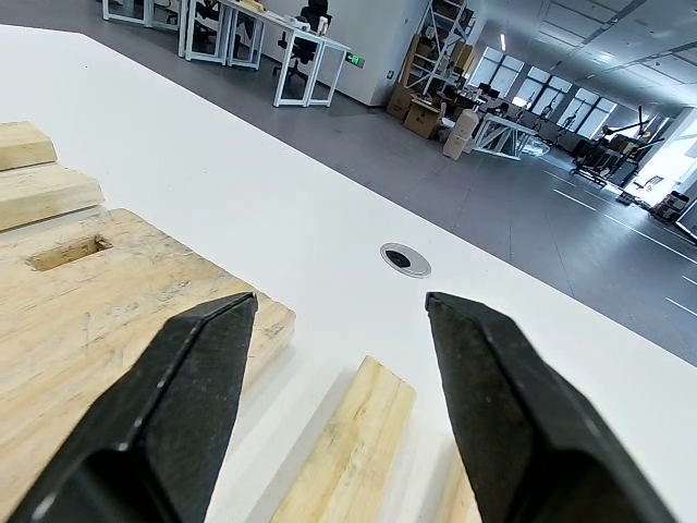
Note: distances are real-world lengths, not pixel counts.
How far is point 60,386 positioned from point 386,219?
1.152 ft

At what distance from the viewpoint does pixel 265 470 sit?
0.151 metres

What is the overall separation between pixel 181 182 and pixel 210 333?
0.292 m

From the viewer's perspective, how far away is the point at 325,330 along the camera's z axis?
231 millimetres

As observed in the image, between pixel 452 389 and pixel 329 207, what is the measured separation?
326 millimetres

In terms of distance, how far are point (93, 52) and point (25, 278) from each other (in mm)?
560

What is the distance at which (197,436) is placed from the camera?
0.066 metres

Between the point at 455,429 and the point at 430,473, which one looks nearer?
the point at 455,429

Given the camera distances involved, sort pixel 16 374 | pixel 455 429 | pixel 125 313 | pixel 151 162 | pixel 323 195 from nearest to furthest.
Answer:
1. pixel 455 429
2. pixel 16 374
3. pixel 125 313
4. pixel 151 162
5. pixel 323 195

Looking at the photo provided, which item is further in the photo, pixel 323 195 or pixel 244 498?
pixel 323 195

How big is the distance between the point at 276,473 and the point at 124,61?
2.183 ft

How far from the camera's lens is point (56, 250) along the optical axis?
17.2cm

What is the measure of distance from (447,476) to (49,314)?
0.207 metres

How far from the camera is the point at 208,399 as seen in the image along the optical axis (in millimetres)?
71

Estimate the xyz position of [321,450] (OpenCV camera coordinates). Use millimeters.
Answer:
(-10, 73, 143)

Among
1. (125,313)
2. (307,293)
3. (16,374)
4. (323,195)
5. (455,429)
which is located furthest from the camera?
(323,195)

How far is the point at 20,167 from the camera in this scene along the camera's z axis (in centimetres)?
24.7

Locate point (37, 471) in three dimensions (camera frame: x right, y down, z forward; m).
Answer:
(-0.098, 0.060, 0.103)

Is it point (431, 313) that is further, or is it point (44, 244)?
point (44, 244)

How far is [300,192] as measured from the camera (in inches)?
15.29

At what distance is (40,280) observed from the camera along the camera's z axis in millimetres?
154

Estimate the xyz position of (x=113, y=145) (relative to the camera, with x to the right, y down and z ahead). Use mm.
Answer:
(-225, -133, 323)

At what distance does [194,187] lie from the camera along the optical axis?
0.316 meters
